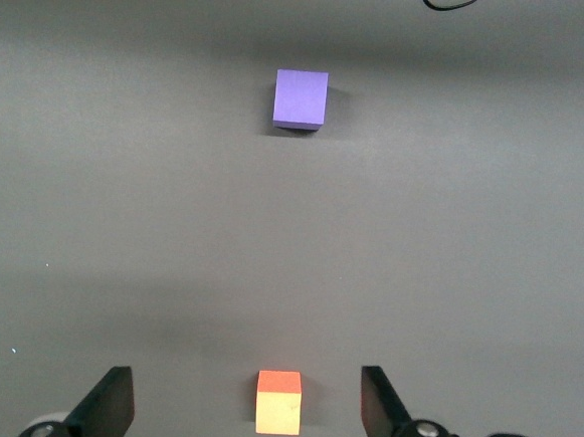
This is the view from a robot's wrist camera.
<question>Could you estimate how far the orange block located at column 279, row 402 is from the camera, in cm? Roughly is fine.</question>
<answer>About 53 centimetres.</answer>
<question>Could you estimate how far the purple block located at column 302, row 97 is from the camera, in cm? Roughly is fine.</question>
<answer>About 46 centimetres.</answer>
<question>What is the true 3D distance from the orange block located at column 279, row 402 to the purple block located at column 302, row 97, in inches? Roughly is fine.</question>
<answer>Roughly 16 inches in a straight line.</answer>
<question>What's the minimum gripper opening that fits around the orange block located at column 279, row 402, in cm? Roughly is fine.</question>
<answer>About 6 centimetres.</answer>
